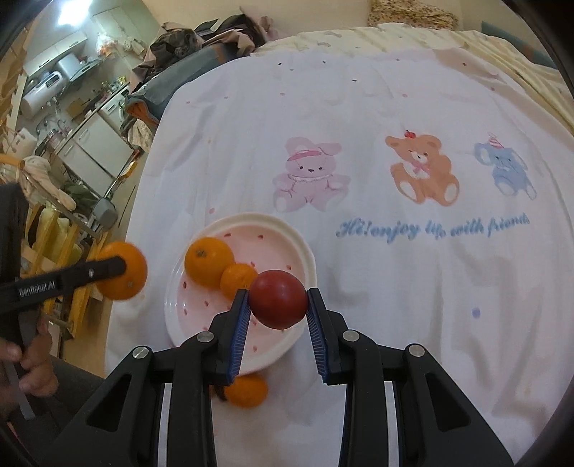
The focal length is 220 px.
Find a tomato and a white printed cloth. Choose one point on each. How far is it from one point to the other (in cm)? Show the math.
Tomato: pixel (278, 300), depth ≈ 10.7 cm
White printed cloth: pixel (421, 175), depth ≈ 23.9 cm
Gap across the image ≈ 22.1 cm
Depth gap = 23.9 − 10.7 = 13.2 cm
Distance = √(gap across the image² + depth gap²) = √(22.1² + 13.2²) = 25.7 cm
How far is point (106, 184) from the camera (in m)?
1.854
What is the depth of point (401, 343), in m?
0.167
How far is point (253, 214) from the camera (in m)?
0.283
